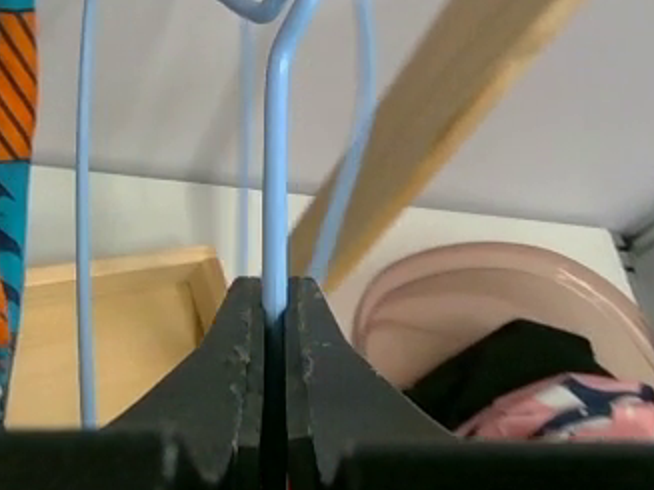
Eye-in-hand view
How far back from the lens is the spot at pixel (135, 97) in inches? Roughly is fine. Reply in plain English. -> 26 inches from the camera.
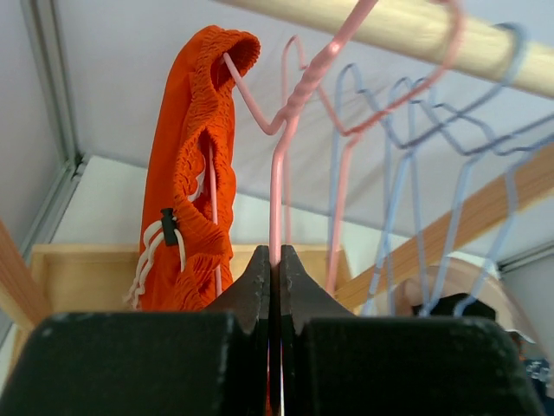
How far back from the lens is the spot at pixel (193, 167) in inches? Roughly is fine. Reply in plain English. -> 8 inches from the camera.
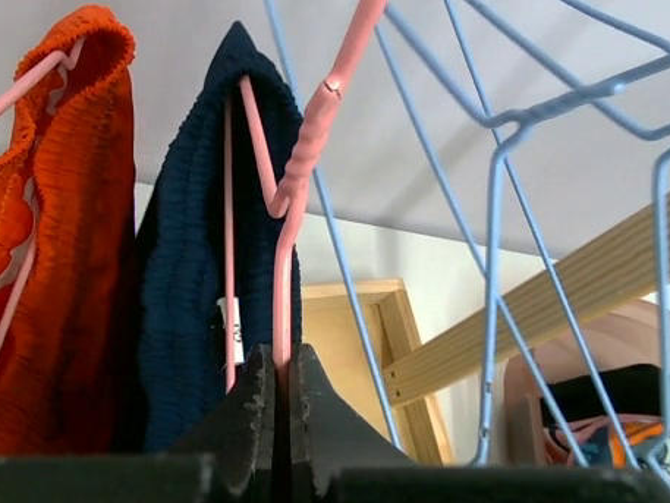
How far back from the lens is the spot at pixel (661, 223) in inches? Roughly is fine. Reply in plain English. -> 14 inches from the camera.
